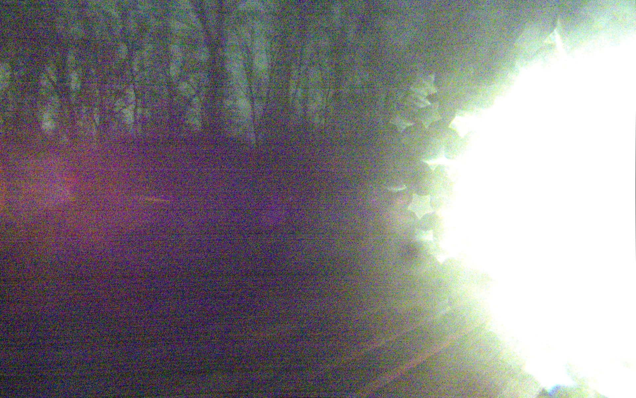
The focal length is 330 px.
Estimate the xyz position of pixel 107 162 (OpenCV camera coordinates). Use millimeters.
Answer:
(-3738, -566, 5958)

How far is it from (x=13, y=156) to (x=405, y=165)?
15137 millimetres

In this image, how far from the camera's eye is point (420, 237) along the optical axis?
9.85m

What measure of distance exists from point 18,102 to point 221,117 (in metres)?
16.8

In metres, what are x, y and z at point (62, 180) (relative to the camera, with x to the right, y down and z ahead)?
(-5.93, -0.33, 7.75)

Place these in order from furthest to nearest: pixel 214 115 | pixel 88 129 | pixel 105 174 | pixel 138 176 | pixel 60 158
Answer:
pixel 88 129 → pixel 60 158 → pixel 214 115 → pixel 138 176 → pixel 105 174

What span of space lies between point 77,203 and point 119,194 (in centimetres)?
212

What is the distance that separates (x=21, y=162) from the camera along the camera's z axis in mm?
12918

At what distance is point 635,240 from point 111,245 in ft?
49.8

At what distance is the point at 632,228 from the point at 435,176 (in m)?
10.8

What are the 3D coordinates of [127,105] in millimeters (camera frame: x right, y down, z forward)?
(-3446, -1589, 6086)

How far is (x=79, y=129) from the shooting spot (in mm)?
22720

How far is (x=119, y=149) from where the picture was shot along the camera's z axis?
6408mm

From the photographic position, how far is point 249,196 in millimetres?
7406

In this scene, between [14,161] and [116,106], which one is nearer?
[116,106]

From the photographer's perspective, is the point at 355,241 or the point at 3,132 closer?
the point at 355,241

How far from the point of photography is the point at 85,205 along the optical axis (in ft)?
26.5

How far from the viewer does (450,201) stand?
1172 centimetres

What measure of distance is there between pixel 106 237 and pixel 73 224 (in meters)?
1.57

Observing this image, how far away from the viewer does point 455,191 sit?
13428mm

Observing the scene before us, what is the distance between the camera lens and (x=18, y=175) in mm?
7468

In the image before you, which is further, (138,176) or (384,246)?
(384,246)

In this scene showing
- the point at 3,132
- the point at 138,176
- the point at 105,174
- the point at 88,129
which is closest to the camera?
the point at 105,174
